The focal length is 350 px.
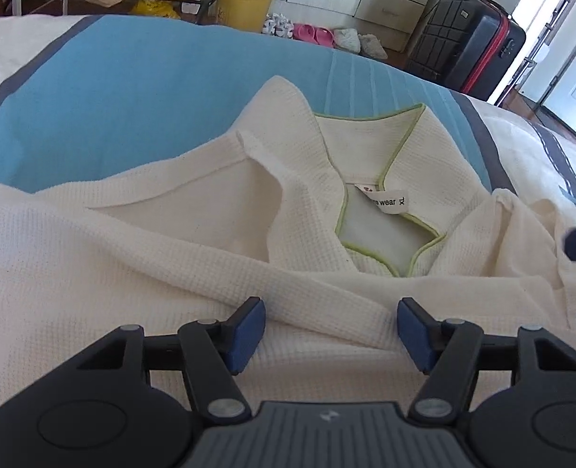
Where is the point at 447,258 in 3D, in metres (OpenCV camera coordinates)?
(0.086, 0.013, 0.179)

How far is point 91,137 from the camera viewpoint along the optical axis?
0.23 metres

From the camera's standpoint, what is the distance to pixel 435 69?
991 mm

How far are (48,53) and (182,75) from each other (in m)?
0.18

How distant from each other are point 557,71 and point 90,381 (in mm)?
2958

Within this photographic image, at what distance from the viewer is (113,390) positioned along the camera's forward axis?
0.07 m

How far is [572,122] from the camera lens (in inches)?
76.59

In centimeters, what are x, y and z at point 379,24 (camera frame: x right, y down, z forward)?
(43.3, -105.6, 151.3)

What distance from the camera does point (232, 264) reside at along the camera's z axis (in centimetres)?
14.5

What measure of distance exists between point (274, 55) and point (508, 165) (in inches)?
11.09

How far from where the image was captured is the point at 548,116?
2016mm

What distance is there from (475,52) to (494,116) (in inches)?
26.75

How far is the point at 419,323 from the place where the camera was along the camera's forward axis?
0.11 metres

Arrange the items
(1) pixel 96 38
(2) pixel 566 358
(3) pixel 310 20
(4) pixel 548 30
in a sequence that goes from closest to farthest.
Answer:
(2) pixel 566 358 < (1) pixel 96 38 < (4) pixel 548 30 < (3) pixel 310 20

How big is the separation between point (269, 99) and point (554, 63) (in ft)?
9.01

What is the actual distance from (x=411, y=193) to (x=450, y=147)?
5.8 cm

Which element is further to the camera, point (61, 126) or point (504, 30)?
point (504, 30)

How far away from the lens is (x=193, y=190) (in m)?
0.18

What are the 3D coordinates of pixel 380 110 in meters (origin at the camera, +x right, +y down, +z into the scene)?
(0.088, -0.120, 0.320)

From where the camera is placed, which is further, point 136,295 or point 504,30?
point 504,30

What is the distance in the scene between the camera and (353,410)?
0.203ft

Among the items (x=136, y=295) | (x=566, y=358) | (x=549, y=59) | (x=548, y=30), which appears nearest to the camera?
(x=566, y=358)

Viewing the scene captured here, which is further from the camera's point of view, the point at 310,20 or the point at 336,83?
the point at 310,20
